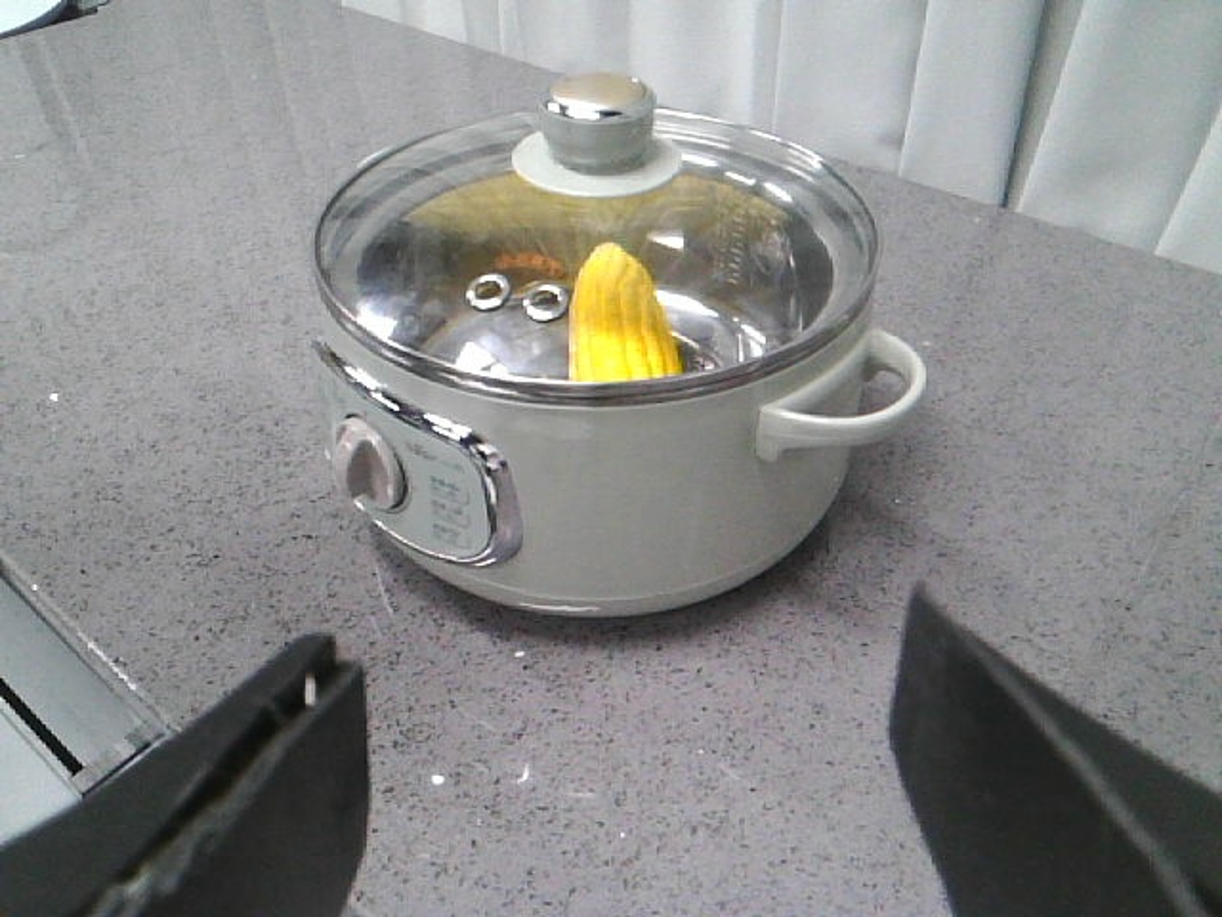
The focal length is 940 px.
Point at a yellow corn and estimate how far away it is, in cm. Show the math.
Position in the image: (621, 339)
Edges: (569, 312), (663, 312)
Size in pixels = 663 - 569 = 94 px
True size: about 4.1 cm
Depth = focal length * true size / size in pixels = 940 * 4.1 / 94 = 41.0 cm
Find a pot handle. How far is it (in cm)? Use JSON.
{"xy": [787, 428], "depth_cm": 33.7}
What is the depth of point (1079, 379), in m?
0.551
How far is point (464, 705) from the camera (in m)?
0.385
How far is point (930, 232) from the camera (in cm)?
68.3
